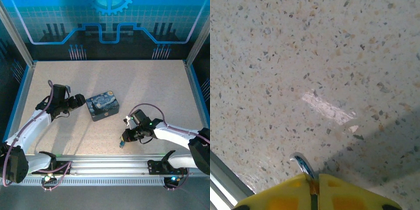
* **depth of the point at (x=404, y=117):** 9.0 centimeters
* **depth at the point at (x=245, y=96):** 14.9 centimeters
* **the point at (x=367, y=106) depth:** 9.8 centimeters
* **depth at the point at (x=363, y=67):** 9.6 centimeters
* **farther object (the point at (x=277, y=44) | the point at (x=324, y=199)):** the point at (x=277, y=44)
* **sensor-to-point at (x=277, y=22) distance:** 12.0 centimeters
